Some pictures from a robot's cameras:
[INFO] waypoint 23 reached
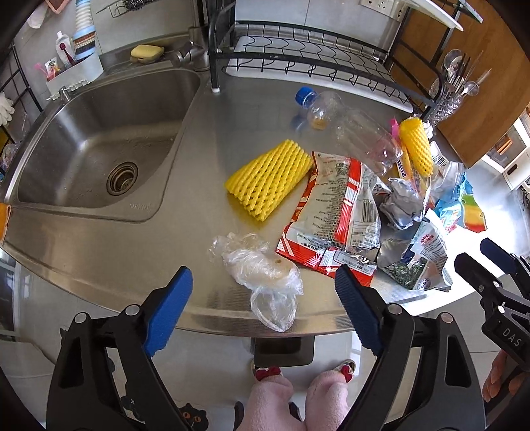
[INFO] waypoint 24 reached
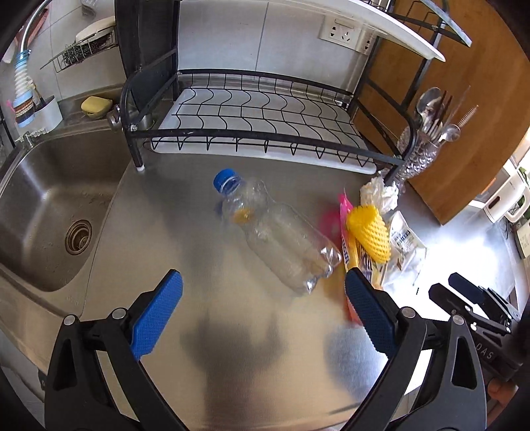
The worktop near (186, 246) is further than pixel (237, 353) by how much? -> 5.4 cm.
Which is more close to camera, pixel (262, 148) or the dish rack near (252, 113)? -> Pixel (262, 148).
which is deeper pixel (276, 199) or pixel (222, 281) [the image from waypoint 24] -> Pixel (276, 199).
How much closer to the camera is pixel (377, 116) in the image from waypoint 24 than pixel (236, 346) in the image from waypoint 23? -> 44.4 cm.
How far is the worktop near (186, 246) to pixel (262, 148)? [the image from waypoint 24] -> 16.2 cm.
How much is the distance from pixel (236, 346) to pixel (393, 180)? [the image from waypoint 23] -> 92.7 cm.
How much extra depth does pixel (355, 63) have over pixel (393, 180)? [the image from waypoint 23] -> 11.8 cm.
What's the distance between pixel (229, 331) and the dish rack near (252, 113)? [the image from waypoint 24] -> 31.9 cm.
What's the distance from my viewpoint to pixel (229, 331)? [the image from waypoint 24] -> 17.1 cm.
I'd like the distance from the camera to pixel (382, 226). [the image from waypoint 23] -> 20.9 cm.
